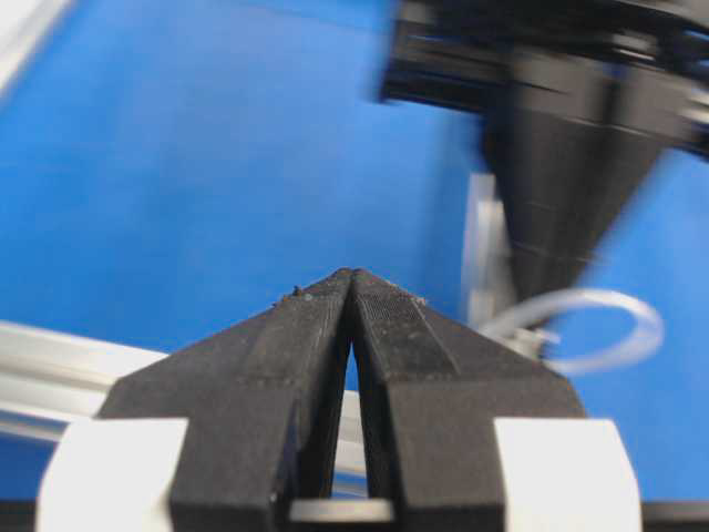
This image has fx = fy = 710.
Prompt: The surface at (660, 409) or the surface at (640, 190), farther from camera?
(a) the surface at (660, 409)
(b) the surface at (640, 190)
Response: a

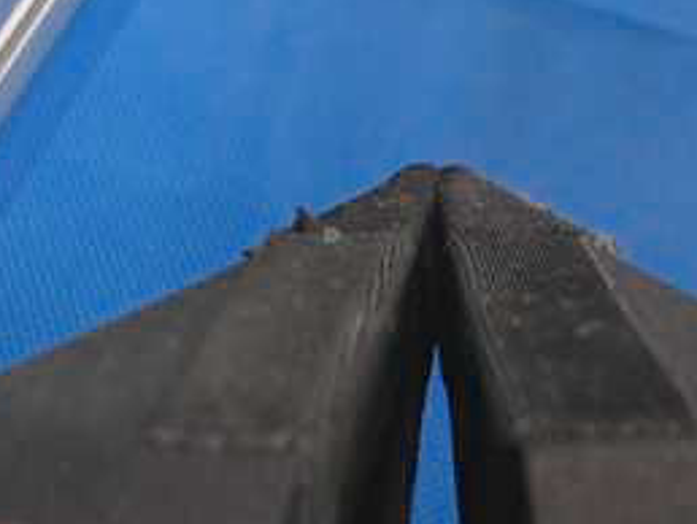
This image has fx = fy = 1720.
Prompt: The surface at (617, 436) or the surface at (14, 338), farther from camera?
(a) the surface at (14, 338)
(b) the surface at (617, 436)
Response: a

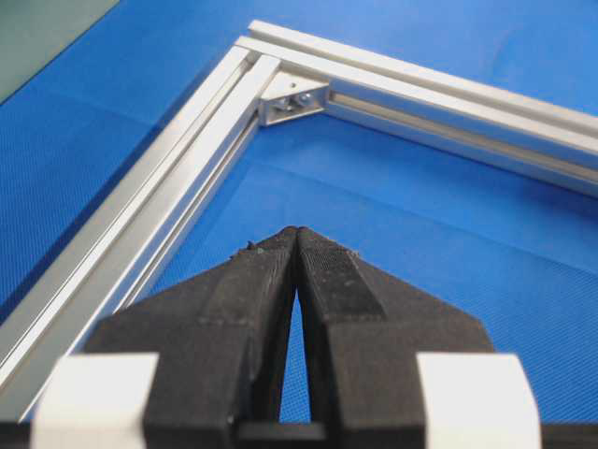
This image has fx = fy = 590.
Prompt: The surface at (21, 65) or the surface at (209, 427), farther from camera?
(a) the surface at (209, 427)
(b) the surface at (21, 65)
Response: b

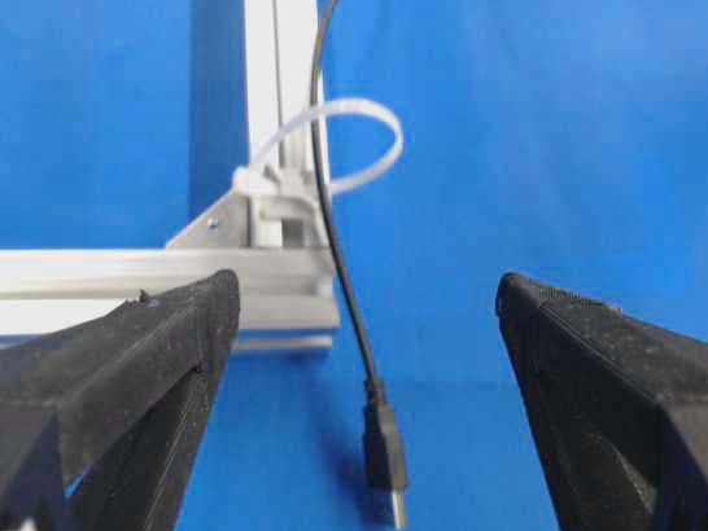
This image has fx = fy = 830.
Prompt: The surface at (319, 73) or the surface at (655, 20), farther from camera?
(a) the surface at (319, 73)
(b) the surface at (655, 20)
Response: b

